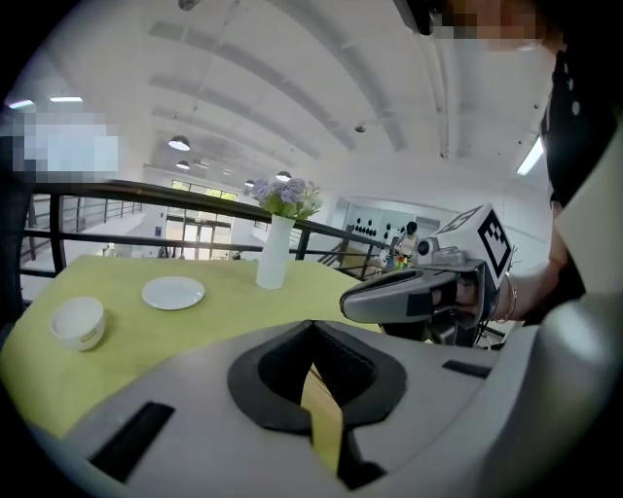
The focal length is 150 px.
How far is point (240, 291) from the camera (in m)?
0.385
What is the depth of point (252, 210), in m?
0.698
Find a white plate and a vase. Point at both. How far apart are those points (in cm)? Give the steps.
White plate: pixel (182, 293), depth ~ 27.1 cm
Vase: pixel (274, 260), depth ~ 44.7 cm
Difference in the image plane ~ 19.9 cm
Depth difference = 44.7 - 27.1 = 17.6 cm
Distance = sqrt(difference in the image plane**2 + depth difference**2) = sqrt(19.9**2 + 17.6**2) = 26.6 cm
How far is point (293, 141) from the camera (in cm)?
379.8
